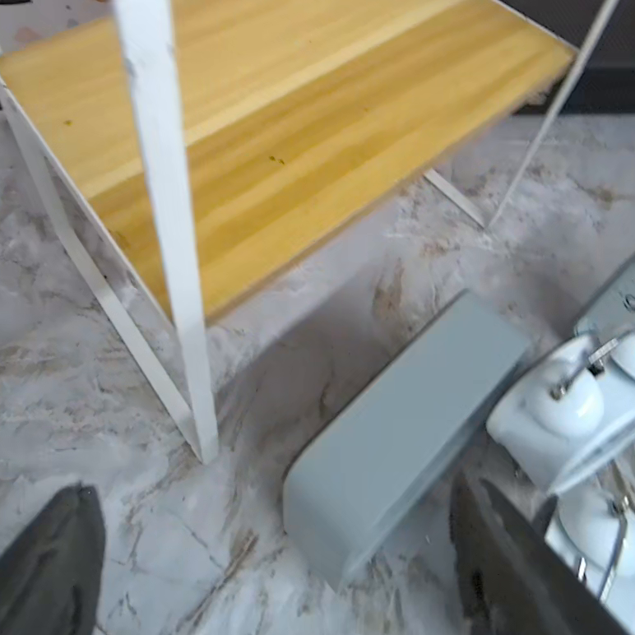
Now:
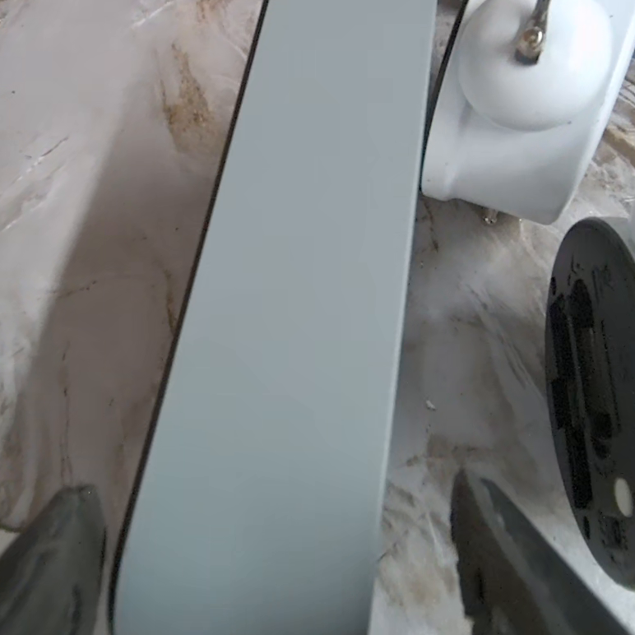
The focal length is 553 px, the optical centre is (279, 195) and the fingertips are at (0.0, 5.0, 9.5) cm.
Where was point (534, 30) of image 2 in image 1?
[562, 386]
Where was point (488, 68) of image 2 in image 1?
[538, 390]
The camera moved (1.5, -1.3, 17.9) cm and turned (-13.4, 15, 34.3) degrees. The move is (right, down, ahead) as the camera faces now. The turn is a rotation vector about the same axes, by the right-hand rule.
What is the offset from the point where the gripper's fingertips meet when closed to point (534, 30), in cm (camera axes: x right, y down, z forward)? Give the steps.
Match in image 1: (562, 386)
Lens distortion: small, but non-square pixels can throw off triangulation
Depth ≈ 12.9 cm
Right of the camera ≈ 5.9 cm
Down from the camera ≈ -3.6 cm
Offset = (right, down, depth) − fingertips = (5.9, -3.6, 12.9) − (0.0, 5.0, 9.5) = (5.9, -8.6, 3.4) cm
Between the fingers? no
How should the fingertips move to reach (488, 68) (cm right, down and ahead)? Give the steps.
Match in image 1: (538, 390)
Lens distortion: small, but non-square pixels can throw off triangulation
Depth ≈ 13.9 cm
Right of the camera ≈ 5.3 cm
Down from the camera ≈ -3.0 cm
Offset = (right, down, depth) − fingertips = (5.3, -3.0, 13.9) − (0.0, 5.0, 9.5) = (5.3, -8.0, 4.4) cm
Between the fingers? no
